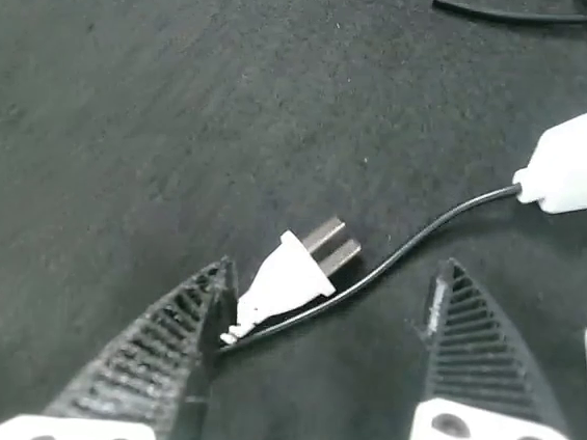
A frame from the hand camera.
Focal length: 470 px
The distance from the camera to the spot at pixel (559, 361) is 144 mm.
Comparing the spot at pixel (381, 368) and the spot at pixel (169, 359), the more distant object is the spot at pixel (381, 368).
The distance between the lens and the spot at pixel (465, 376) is 91 mm.
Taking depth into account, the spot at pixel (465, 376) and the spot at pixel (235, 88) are 147 mm apart.
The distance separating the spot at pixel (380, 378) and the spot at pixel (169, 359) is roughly 81 mm.
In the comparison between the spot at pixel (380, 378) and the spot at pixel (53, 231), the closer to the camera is the spot at pixel (380, 378).
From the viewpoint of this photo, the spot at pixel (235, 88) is 197 mm away.
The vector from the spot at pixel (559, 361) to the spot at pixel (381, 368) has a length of 52 mm.
